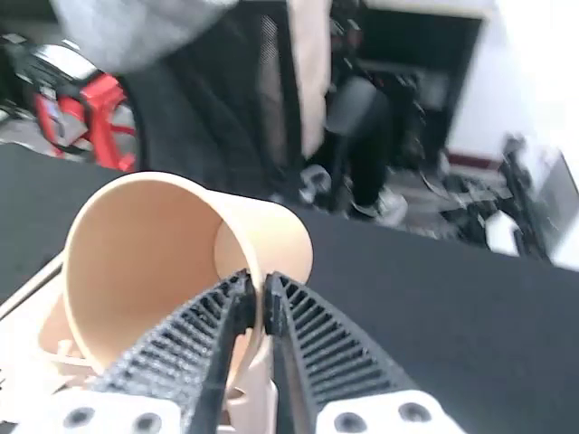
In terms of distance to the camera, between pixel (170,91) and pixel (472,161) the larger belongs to pixel (472,161).
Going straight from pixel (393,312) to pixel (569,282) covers 8.2 inches.
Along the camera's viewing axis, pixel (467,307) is 17.6 inches out.
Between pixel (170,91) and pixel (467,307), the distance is 22.5 inches.
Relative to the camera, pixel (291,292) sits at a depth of 4.9 inches.
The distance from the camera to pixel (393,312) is 17.6 inches.
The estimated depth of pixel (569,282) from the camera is 18.4 inches.
